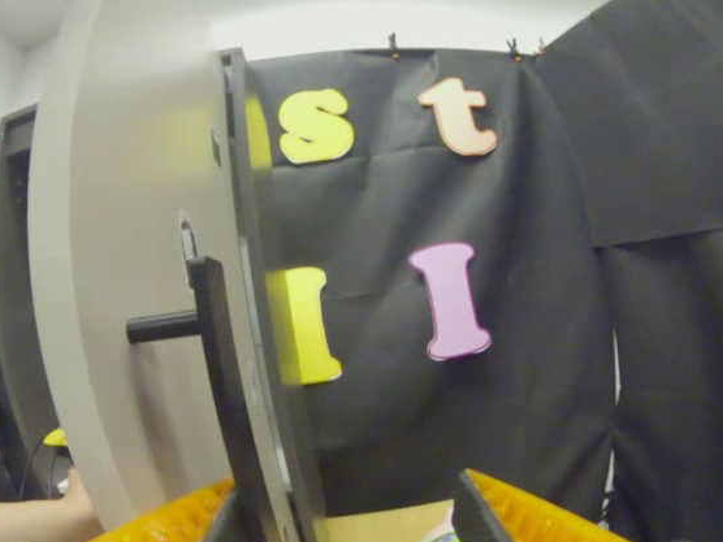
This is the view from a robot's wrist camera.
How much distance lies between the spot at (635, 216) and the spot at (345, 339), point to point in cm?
82.0 cm
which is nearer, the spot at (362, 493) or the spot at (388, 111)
the spot at (362, 493)
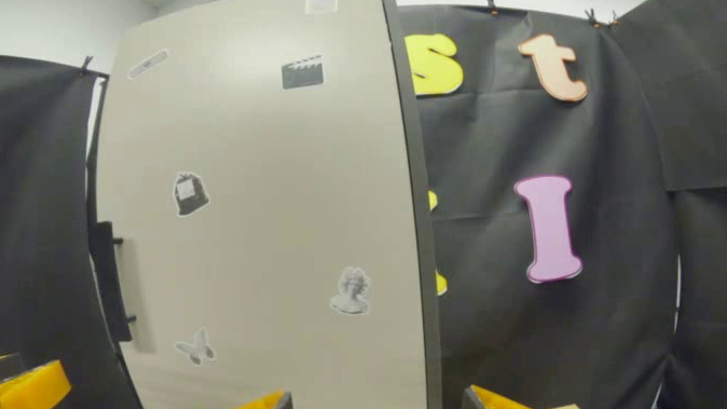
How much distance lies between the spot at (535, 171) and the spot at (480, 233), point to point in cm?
28.0 cm
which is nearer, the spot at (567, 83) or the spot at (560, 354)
the spot at (560, 354)
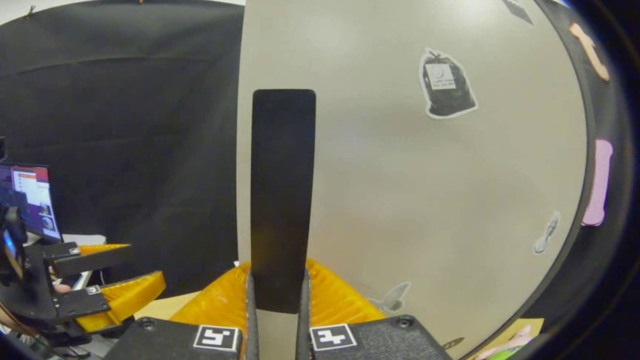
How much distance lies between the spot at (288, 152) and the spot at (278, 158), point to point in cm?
0.5 cm
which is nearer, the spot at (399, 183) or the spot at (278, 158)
the spot at (278, 158)
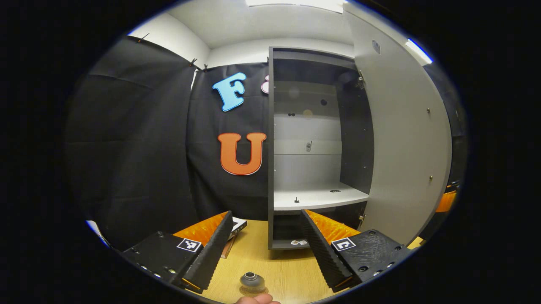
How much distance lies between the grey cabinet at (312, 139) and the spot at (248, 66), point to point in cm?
40.7 cm
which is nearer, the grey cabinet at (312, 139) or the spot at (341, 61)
the spot at (341, 61)
